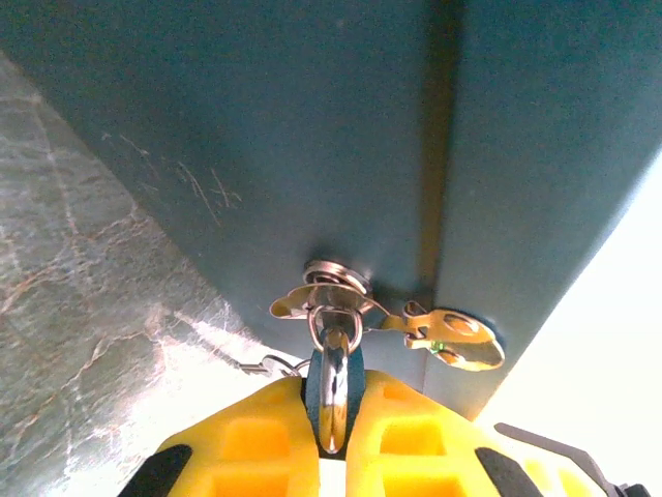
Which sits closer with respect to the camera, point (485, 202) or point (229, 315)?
point (485, 202)

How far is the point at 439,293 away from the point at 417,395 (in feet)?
0.084

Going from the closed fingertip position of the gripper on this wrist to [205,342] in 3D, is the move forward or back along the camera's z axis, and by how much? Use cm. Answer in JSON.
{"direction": "forward", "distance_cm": 2.0}

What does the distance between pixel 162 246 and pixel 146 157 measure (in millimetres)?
33

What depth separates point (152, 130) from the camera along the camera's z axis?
5.4 cm

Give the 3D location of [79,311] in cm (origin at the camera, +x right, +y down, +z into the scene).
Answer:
(-4.5, 1.1, 7.4)

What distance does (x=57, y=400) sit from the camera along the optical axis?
0.074 metres

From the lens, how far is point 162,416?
104 mm

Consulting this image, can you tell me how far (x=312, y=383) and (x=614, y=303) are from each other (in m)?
0.584

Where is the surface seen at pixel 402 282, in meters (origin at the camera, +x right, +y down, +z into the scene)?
(0.013, 0.005, 0.067)

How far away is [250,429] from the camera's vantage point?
0.235 ft

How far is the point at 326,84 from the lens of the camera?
0.128 feet

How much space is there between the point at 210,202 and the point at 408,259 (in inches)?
1.29

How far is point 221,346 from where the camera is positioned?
4.80 inches

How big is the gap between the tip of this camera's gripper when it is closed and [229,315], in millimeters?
44

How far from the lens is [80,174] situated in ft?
0.221

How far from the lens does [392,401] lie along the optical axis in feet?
0.258

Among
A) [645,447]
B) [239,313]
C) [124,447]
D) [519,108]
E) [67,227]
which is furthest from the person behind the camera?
[645,447]

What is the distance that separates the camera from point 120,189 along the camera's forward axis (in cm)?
7.6

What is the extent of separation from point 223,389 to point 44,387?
0.064m

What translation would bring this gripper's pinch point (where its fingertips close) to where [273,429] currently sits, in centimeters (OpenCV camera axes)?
(-1.0, -0.3, -2.2)

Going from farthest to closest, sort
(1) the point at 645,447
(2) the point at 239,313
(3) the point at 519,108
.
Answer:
1. (1) the point at 645,447
2. (2) the point at 239,313
3. (3) the point at 519,108

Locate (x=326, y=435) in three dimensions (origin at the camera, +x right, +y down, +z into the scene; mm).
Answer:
(0, 31, 68)

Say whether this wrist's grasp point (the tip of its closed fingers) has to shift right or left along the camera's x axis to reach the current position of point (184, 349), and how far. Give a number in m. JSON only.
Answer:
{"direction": "left", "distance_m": 0.038}

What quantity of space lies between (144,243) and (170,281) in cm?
1.3

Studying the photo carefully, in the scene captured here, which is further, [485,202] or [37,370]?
[37,370]

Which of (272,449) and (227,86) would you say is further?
(272,449)
